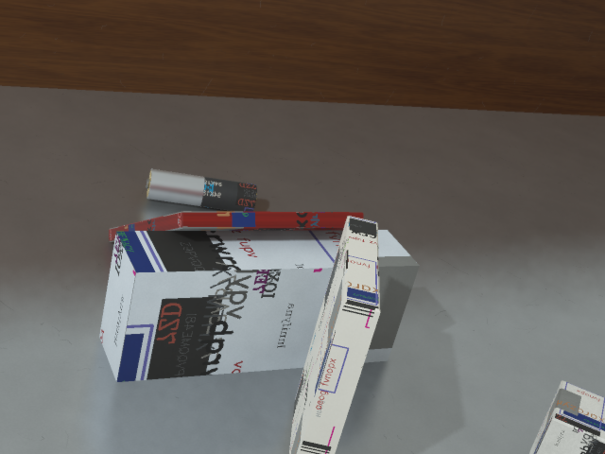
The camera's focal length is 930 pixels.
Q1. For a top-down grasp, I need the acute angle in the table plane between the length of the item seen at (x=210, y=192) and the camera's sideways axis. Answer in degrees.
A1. 8

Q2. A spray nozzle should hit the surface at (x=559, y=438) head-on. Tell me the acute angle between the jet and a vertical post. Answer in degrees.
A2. 90

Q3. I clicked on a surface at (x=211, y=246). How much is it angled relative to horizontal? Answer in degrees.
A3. 0

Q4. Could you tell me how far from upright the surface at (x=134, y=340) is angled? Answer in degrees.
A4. 0

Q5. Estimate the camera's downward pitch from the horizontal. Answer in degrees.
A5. 27

